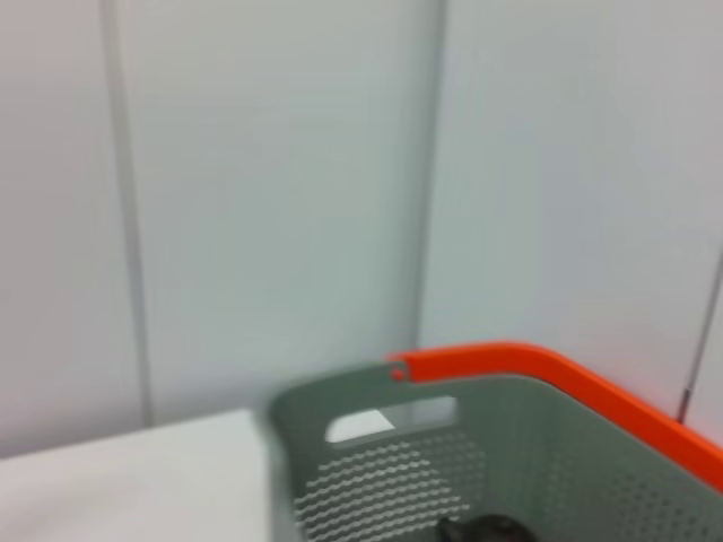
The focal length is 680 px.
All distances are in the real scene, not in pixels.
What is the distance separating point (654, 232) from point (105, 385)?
571mm

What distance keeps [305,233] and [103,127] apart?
242 millimetres

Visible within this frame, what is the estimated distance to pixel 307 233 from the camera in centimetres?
78.8

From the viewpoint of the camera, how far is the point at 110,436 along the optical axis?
2.500 feet

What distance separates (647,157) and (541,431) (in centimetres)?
22.9

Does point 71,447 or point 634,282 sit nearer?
point 634,282

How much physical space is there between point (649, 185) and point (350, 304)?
42.2cm

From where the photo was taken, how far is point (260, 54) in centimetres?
68.3

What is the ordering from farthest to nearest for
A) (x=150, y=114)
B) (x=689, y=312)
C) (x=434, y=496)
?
1. (x=150, y=114)
2. (x=434, y=496)
3. (x=689, y=312)

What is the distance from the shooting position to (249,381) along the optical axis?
32.48 inches

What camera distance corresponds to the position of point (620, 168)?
53.9 cm

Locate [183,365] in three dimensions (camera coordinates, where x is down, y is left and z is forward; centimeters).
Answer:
(10.4, 21.0, 78.1)

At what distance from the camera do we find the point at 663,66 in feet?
1.622

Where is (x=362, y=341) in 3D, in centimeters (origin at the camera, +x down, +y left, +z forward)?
(8.6, 0.8, 87.6)

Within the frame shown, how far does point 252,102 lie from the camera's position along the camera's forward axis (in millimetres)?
700

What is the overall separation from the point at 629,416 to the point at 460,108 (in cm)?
38.4

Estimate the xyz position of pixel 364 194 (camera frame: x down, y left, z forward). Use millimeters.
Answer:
(-93, 5, 801)

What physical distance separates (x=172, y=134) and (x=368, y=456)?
0.370 metres

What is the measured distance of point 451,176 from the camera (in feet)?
2.533

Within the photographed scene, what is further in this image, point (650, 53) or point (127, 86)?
point (127, 86)

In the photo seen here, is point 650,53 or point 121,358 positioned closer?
point 650,53

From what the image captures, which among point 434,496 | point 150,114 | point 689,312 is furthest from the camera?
point 150,114

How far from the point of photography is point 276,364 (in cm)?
83.4
